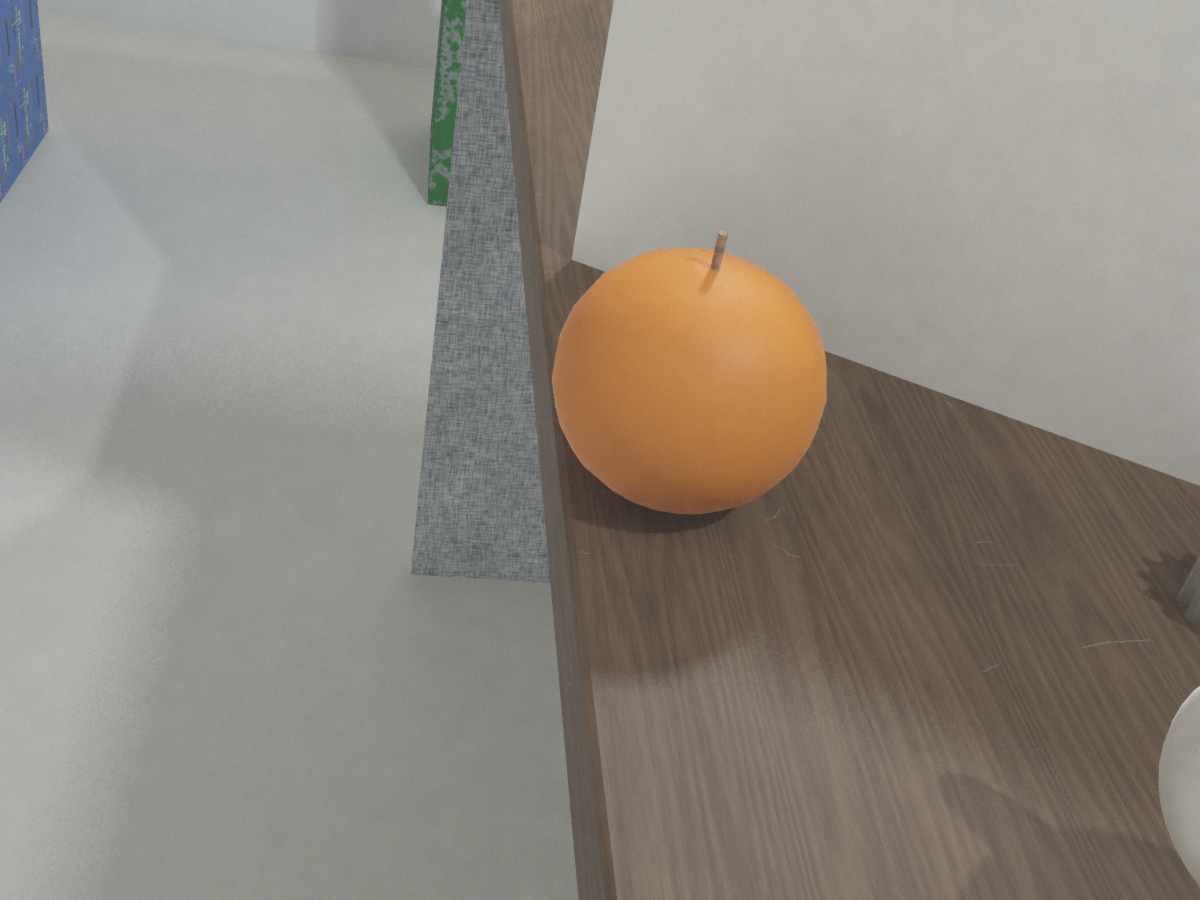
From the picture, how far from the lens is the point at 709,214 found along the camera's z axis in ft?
1.464

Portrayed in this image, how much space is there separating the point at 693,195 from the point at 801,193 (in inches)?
1.52

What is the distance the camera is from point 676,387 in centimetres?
31.8

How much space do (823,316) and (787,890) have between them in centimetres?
23.1

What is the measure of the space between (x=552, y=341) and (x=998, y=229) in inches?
5.76

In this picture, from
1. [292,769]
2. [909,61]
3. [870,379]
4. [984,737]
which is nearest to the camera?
[984,737]

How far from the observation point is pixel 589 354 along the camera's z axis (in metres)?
0.329

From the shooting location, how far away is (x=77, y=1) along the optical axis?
2.582 m

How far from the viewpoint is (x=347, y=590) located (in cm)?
136.3

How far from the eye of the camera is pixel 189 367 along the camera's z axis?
165.3cm

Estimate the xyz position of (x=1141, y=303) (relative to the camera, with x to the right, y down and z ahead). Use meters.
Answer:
(0.167, -0.045, 0.399)

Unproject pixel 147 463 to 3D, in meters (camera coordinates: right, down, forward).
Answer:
(-0.518, 0.015, 1.482)

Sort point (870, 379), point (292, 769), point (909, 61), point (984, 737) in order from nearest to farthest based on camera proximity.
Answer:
point (984, 737)
point (909, 61)
point (870, 379)
point (292, 769)

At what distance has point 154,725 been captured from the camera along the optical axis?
1178mm

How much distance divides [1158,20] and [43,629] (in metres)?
1.166

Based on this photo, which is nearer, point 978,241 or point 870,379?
point 978,241

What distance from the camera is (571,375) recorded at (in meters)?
0.335

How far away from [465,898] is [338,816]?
0.448 ft

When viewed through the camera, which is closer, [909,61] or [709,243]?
[909,61]

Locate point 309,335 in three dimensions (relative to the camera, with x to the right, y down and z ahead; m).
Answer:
(-0.395, -0.156, 1.761)

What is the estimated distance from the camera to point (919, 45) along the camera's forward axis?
391 mm

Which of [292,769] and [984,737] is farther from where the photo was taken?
[292,769]

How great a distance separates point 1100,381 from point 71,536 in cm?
119.4
